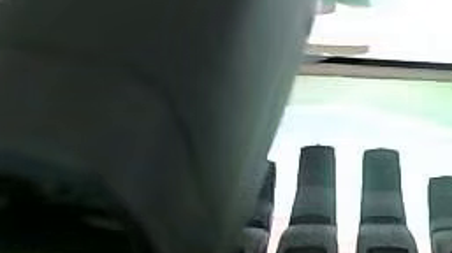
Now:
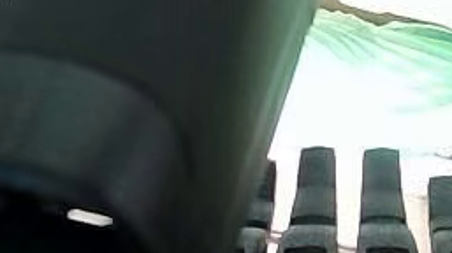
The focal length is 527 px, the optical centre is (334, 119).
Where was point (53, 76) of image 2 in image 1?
on the gripper
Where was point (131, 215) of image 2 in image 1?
on the gripper
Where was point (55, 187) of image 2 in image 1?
on the gripper
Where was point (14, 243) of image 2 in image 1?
on the gripper
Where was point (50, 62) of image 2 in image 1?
on the gripper
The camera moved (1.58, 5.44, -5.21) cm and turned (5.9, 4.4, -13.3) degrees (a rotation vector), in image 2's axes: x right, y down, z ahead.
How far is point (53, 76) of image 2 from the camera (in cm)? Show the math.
Same point in image 1: it moves with the camera, so can't triangulate
Depth by eye: about 5.3 cm
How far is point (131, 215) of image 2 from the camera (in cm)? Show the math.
Same point in image 1: it moves with the camera, so can't triangulate
Depth by eye: about 5.2 cm
